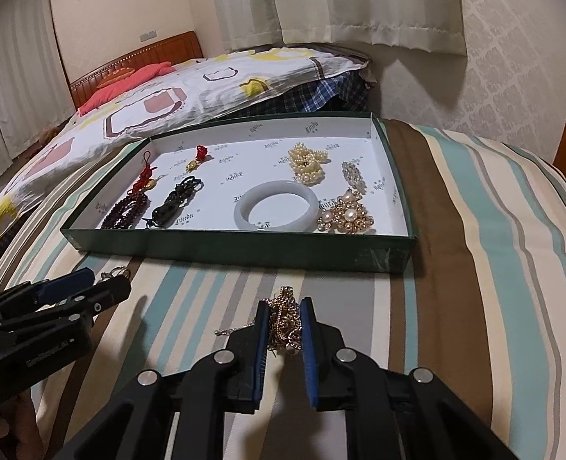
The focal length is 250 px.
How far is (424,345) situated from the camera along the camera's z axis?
0.12 meters

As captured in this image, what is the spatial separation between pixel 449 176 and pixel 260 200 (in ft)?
0.65

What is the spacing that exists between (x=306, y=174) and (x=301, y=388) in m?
0.18

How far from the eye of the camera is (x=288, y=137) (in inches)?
12.42

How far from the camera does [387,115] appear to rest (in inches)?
33.62

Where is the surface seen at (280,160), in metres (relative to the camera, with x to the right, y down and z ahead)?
(-0.002, -0.078, 0.276)

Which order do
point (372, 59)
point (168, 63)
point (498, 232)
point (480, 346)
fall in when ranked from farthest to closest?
point (168, 63) → point (372, 59) → point (498, 232) → point (480, 346)

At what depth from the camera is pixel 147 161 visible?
341 millimetres

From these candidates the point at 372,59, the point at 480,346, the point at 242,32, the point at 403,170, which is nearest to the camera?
the point at 480,346

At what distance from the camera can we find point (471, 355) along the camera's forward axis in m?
0.10

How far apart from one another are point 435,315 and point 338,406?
10.2 centimetres

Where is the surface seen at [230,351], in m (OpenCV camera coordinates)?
(-0.017, 0.040, 0.075)

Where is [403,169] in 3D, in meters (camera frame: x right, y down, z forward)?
(0.125, -0.064, 0.237)

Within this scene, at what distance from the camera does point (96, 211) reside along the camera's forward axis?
252mm

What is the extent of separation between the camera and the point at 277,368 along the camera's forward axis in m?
0.12

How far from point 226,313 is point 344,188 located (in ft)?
0.49

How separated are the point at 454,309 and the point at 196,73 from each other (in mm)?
1062

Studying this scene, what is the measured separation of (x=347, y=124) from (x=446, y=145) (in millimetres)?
133

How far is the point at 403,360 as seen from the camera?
0.11 m

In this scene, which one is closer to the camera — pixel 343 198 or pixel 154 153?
pixel 343 198

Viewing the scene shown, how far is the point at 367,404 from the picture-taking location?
5.0 cm

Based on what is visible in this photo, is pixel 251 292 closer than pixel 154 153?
Yes

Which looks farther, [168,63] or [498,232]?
[168,63]
